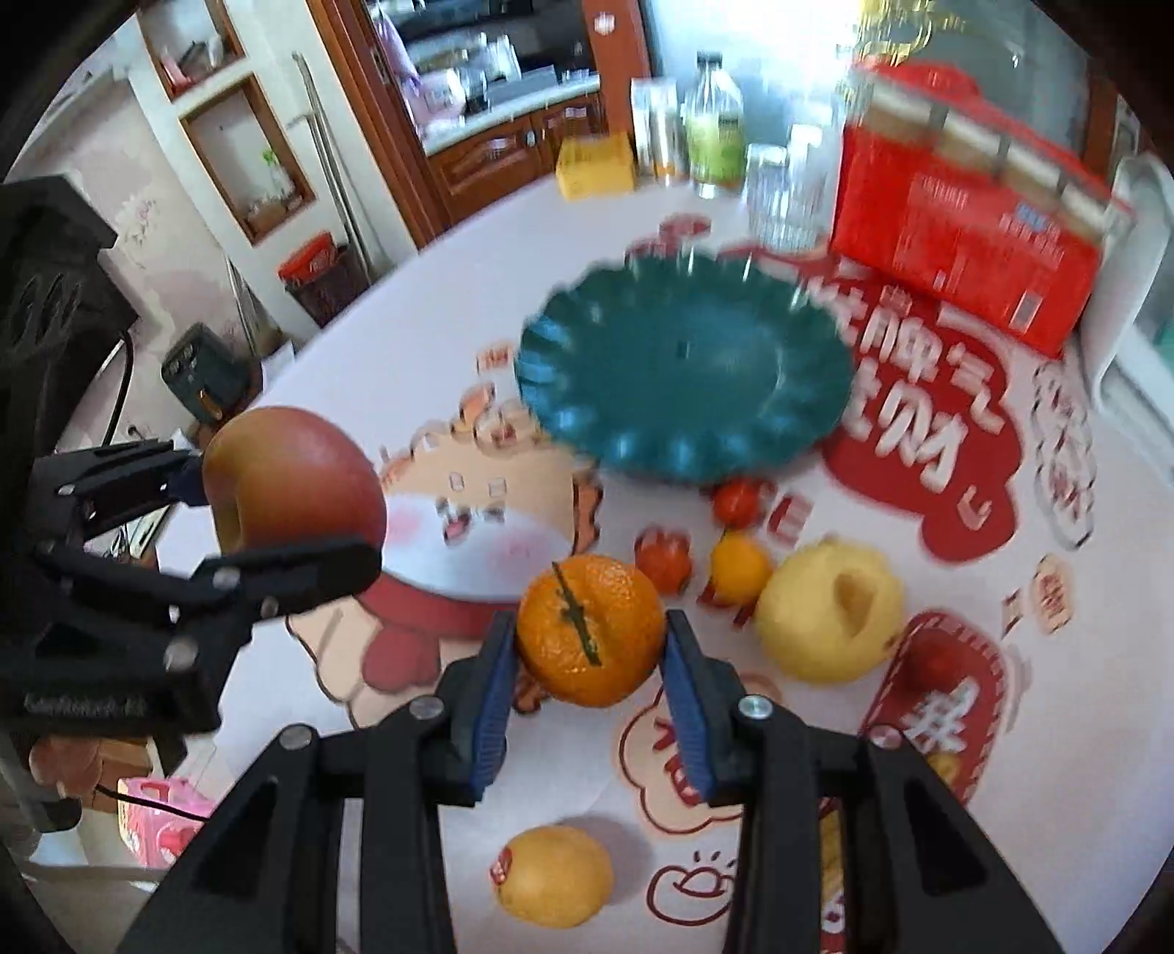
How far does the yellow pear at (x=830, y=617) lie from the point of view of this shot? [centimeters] Approximately 16.0 cm
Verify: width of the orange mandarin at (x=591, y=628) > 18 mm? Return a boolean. True
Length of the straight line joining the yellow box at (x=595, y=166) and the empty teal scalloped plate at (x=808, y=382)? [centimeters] Approximately 42.4 cm
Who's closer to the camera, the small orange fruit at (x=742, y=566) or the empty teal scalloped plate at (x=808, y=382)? The small orange fruit
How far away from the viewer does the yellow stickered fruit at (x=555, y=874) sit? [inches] Approximately 5.5 in
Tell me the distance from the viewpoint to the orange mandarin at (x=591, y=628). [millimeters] Approximately 101 mm
